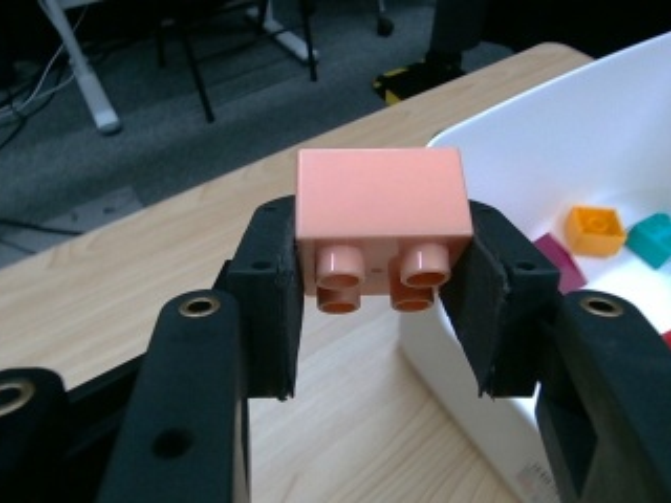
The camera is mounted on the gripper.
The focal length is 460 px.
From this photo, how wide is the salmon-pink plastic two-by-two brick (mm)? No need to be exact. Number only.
34
